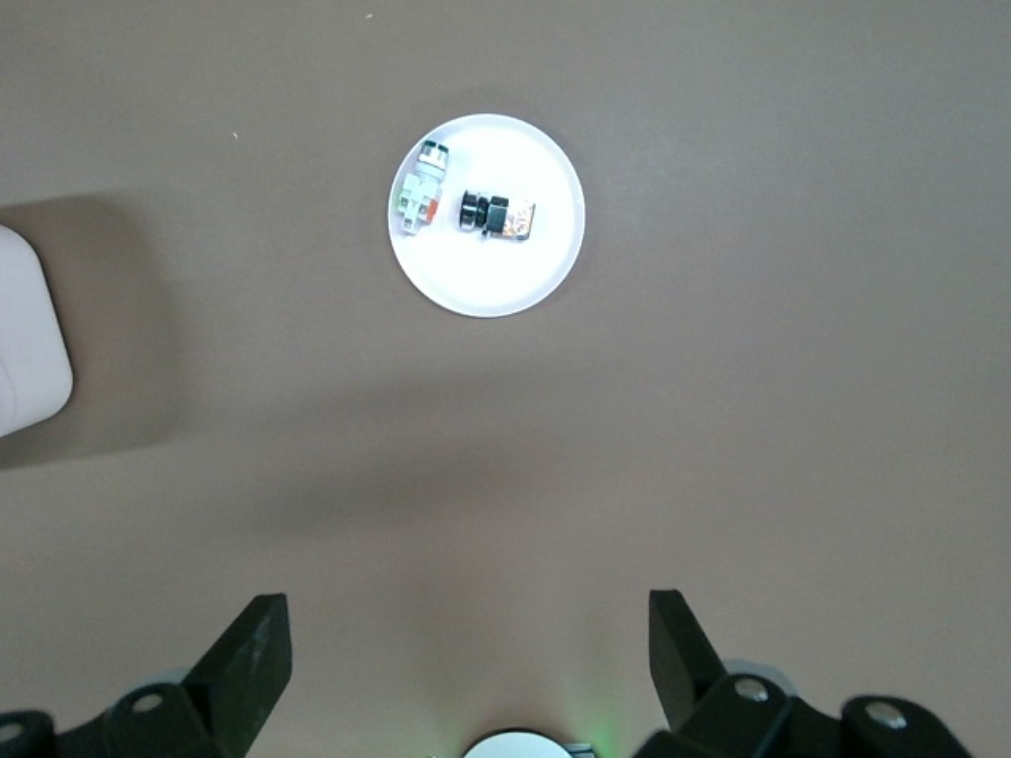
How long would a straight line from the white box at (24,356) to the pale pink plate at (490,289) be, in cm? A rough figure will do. 43 cm.
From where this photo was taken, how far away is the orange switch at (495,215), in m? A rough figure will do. 0.57 m.
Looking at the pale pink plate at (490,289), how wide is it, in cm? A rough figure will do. 19 cm.
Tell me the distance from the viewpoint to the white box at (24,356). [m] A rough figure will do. 0.55 m.
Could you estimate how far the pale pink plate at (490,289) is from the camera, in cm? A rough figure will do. 60 cm.
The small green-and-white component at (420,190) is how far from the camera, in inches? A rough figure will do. 22 in.
